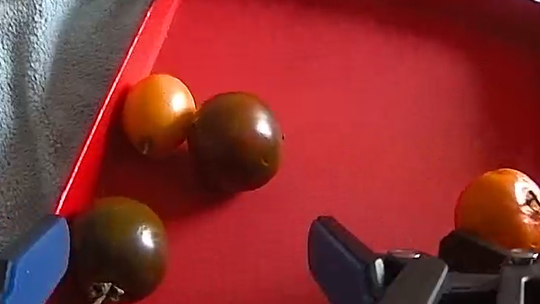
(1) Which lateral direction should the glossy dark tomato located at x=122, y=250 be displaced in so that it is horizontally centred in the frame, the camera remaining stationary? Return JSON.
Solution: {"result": "right"}
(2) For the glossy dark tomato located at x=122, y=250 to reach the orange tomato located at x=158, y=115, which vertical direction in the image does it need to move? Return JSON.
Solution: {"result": "up"}
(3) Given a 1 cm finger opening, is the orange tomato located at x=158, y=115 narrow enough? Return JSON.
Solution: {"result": false}
